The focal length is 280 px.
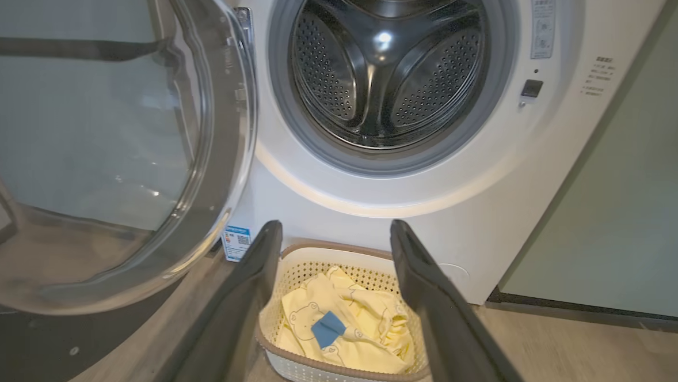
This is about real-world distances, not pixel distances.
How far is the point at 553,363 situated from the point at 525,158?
44.7cm

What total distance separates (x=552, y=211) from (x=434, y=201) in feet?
0.607

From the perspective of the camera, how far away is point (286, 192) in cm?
51.5

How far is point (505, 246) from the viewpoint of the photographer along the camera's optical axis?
509 millimetres

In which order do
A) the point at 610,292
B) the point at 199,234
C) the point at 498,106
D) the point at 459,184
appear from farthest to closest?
the point at 610,292 > the point at 459,184 > the point at 498,106 > the point at 199,234

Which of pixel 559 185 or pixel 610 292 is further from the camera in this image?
pixel 610 292

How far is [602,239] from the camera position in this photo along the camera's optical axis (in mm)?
470

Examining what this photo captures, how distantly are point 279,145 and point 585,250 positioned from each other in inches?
22.25

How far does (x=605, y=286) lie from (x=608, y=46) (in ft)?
1.527

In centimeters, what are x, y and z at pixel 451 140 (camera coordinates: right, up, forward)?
(17.0, 7.6, 42.7)

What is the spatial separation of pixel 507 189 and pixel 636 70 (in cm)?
21.0

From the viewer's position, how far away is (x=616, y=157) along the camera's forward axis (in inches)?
15.18

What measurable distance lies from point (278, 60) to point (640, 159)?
533mm

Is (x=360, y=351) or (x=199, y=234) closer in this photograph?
(x=199, y=234)

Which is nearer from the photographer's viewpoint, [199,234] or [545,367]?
[199,234]

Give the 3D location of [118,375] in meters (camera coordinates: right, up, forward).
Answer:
(-0.400, -0.336, 0.492)

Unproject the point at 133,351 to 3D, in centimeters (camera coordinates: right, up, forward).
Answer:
(-39.5, -31.0, 52.8)

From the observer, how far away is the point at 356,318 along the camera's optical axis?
49.8 cm

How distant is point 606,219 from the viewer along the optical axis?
0.446 meters

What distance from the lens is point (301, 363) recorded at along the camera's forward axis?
393mm

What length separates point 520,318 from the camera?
2.065 ft

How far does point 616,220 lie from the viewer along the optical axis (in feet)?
1.455

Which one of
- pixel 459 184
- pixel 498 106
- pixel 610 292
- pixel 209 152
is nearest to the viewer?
pixel 209 152
